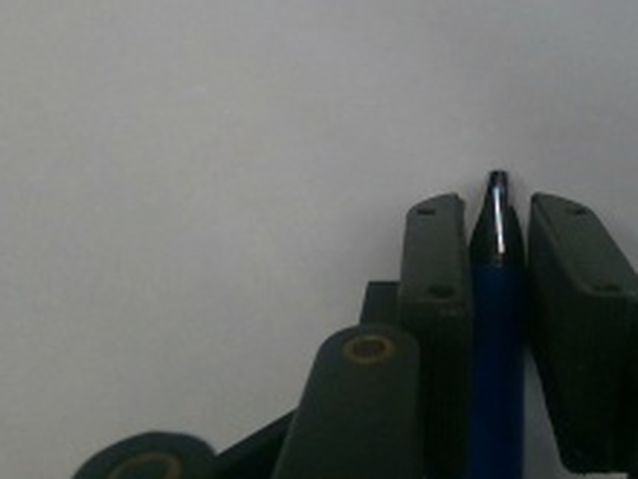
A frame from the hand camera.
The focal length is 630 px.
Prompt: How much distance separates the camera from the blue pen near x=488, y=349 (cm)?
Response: 9 centimeters

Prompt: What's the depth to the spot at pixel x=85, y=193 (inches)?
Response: 5 inches

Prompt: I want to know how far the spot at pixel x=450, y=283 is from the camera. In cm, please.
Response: 7 centimeters

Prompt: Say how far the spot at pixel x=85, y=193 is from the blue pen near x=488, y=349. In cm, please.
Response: 8 centimeters

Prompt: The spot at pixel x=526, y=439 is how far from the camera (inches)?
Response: 3 inches

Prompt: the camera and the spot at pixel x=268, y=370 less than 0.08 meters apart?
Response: No

